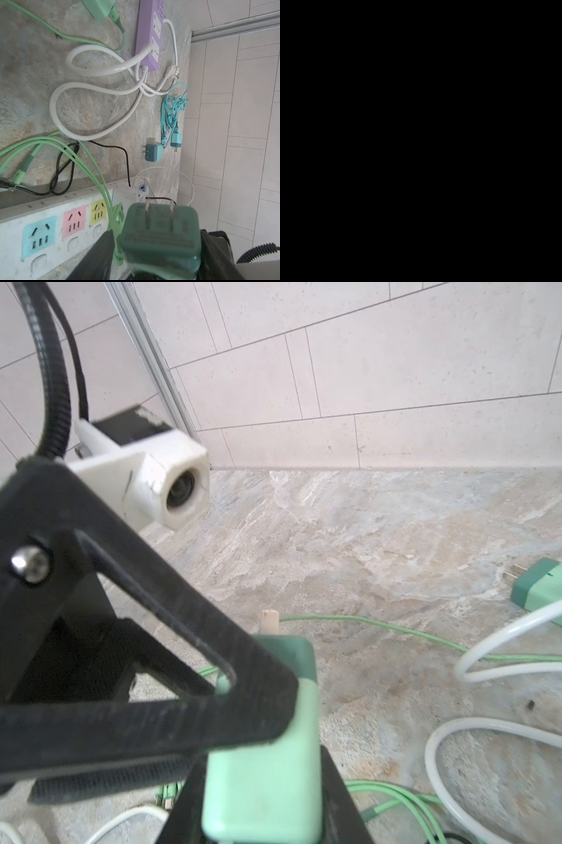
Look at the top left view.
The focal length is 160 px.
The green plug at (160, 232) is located 2 centimetres from the end effector's fingertips.
